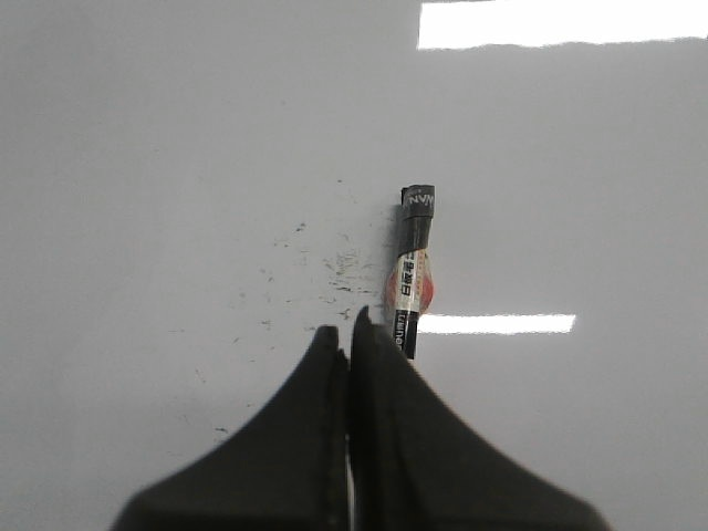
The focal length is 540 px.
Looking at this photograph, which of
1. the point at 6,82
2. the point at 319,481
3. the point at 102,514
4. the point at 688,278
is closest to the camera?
the point at 319,481

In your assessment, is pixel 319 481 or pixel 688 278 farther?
pixel 688 278

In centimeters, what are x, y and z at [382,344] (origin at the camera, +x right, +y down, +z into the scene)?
(0.5, 2.1, 10.9)

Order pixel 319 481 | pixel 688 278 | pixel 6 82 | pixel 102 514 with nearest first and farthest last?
pixel 319 481, pixel 102 514, pixel 688 278, pixel 6 82

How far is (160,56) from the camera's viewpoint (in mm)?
385

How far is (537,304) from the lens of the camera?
13.85 inches

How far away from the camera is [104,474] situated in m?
0.330

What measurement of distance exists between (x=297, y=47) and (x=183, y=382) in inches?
9.47

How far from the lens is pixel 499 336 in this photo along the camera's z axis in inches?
13.68

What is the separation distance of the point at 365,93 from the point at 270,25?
8.5 cm

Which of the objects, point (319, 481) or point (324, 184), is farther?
point (324, 184)

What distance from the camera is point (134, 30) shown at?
388mm

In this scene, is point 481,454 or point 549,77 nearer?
point 481,454

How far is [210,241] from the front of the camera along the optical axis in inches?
14.14

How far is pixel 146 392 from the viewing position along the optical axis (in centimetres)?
33.9

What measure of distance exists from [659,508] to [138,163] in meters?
0.394

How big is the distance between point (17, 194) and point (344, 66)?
0.237 metres

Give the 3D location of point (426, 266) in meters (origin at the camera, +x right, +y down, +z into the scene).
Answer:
(0.045, 0.016, 0.338)

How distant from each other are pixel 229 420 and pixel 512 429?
6.87 inches

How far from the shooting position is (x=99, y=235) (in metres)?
0.359

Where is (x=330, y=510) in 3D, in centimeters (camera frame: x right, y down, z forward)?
(-0.3, 3.0, 6.1)

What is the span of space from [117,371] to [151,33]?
233mm

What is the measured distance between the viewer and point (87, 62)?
0.383m
